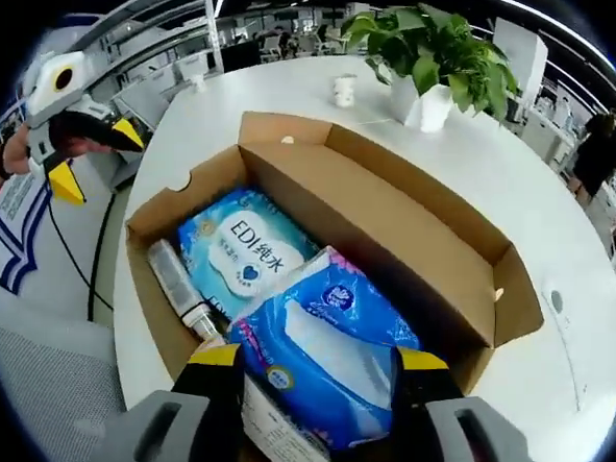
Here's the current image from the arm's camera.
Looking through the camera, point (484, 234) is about 20 cm away.
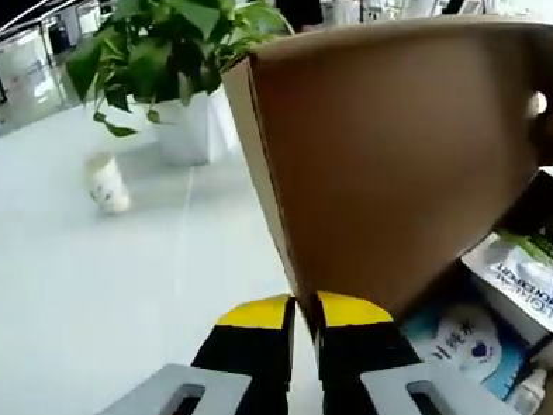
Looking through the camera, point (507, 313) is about 18 cm away.
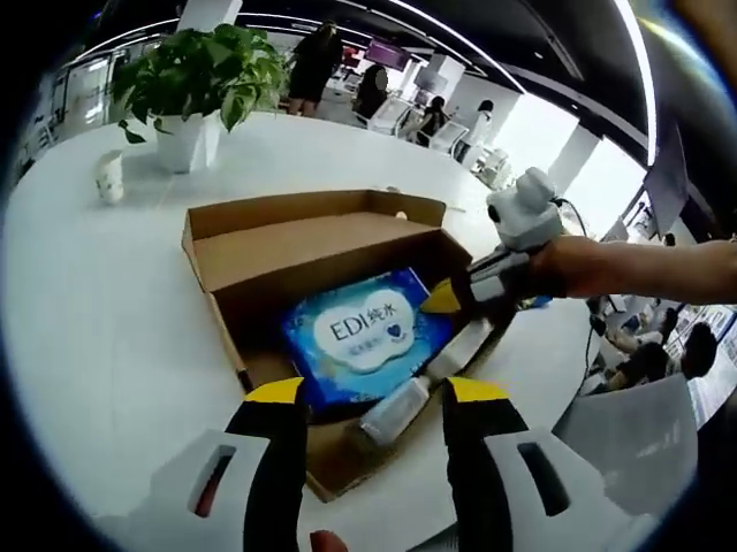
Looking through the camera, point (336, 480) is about 15 cm away.
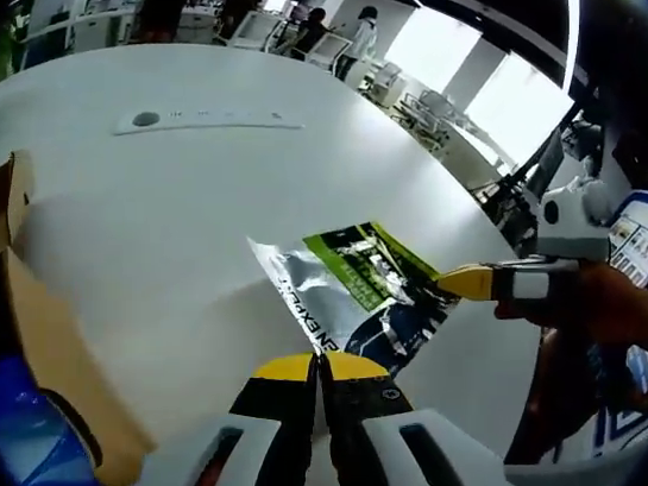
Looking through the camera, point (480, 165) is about 169 cm away.
